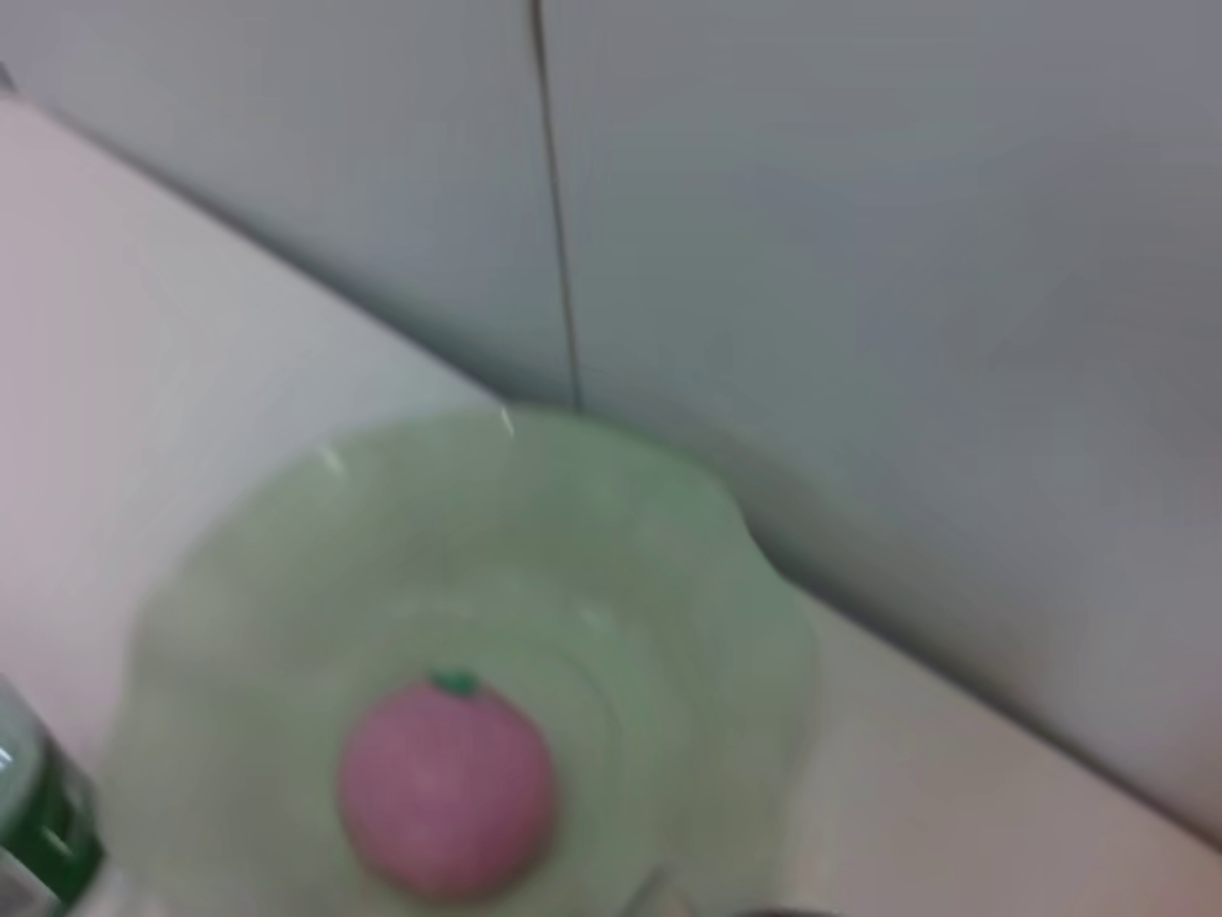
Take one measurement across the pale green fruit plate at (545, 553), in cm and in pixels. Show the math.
Actual span ≈ 21.2 cm
Edge pixels: (130, 662), (812, 662)
Apparent span = 812 - 130 = 682 px
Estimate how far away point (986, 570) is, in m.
0.381
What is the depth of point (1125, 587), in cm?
34.4
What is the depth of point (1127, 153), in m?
0.264
